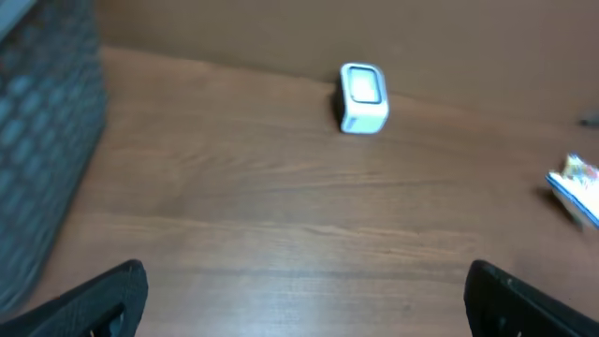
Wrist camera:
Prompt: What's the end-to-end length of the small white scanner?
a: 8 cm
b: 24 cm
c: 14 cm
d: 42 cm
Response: c

